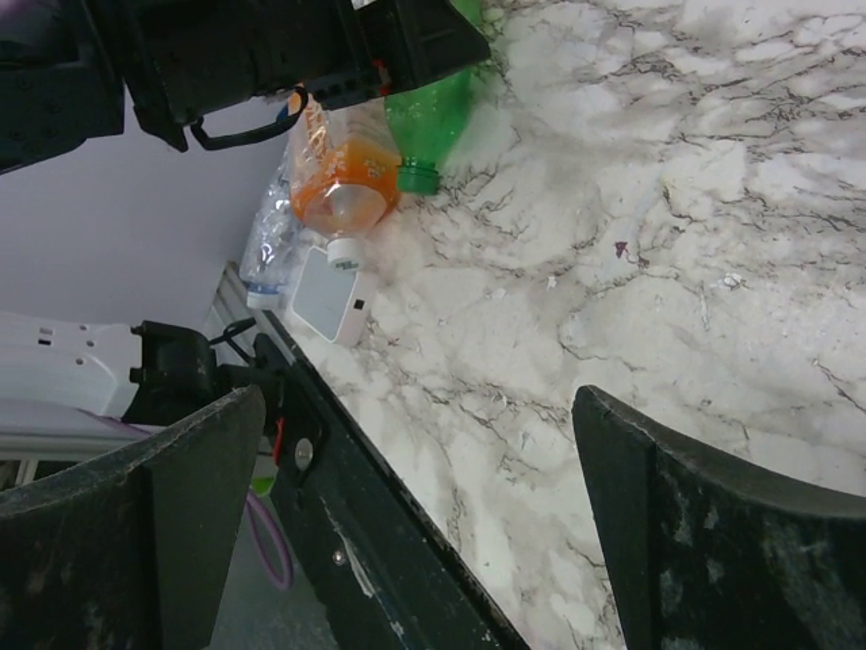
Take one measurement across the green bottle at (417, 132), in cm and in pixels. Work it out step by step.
Physical size ≈ 5.3 cm
Endpoints: (391, 132), (462, 132)
Apparent size = 462 - 391 = 71 px
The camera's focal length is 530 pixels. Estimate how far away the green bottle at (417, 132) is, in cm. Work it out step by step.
Distance = focal length * physical size / apparent size = 530 * 5.3 / 71 = 39.6 cm
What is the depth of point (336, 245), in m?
0.415
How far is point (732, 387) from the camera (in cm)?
23.0
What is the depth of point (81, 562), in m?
0.075
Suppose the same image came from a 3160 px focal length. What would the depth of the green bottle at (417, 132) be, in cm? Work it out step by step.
Distance = focal length * physical size / apparent size = 3160 * 5.3 / 71 = 235.9 cm
